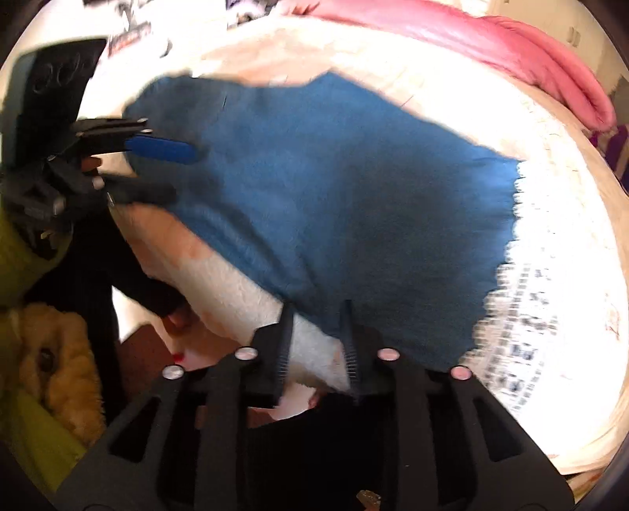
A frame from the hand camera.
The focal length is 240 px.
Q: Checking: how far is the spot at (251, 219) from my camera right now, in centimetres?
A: 16
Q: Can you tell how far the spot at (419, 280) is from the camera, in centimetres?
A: 13
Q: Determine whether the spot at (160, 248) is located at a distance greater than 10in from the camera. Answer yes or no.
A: No
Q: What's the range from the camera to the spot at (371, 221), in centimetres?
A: 15
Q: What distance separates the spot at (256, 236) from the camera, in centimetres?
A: 15
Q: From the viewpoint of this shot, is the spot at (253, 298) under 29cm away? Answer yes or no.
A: Yes
